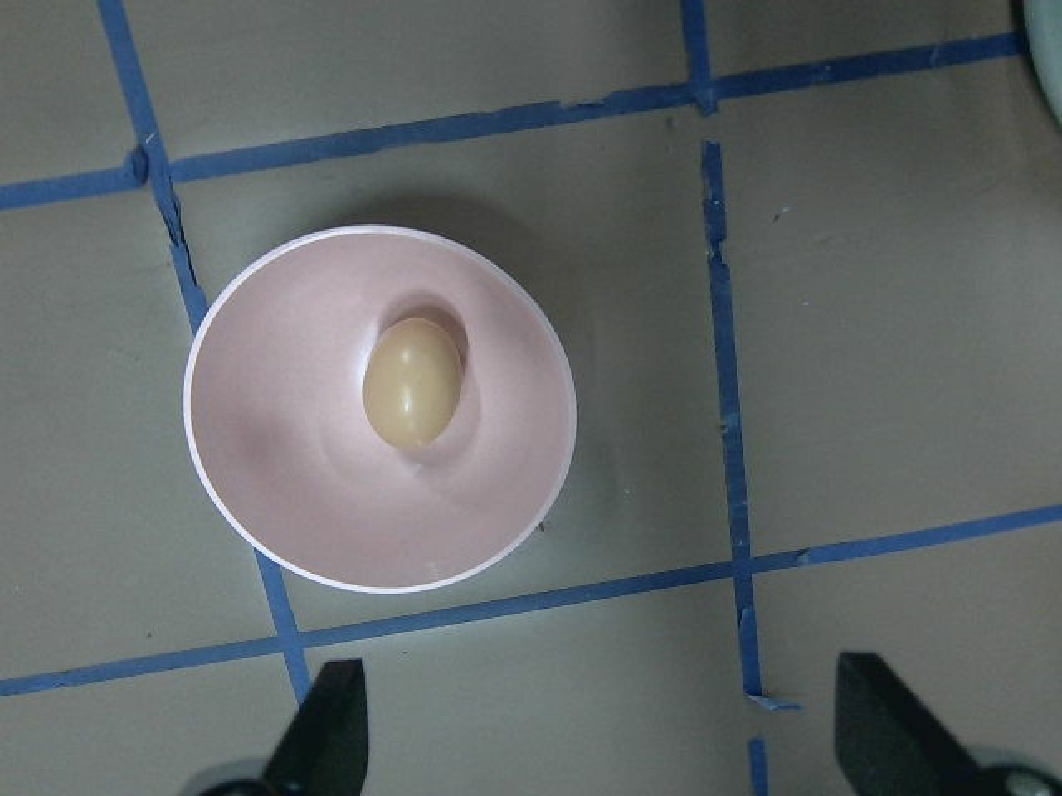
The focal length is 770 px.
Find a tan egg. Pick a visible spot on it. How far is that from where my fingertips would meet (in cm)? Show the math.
Where the fingertips would meet: at (594, 676), depth ~ 16.0 cm
Tan egg: at (410, 390), depth ~ 31.3 cm
Ahead = object depth - fingertip depth = 31.3 - 16.0 = 15.3 cm
Right of the fingertips ~ -6.4 cm
Down from the fingertips ~ -6.1 cm
Total distance = sqrt(ahead**2 + right**2 + down**2) = sqrt(15.3**2 + (-6.4)**2 + (-6.1)**2) = 17.7 cm
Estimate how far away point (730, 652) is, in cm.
39.3
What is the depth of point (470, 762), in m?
0.400
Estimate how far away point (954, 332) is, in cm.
35.1
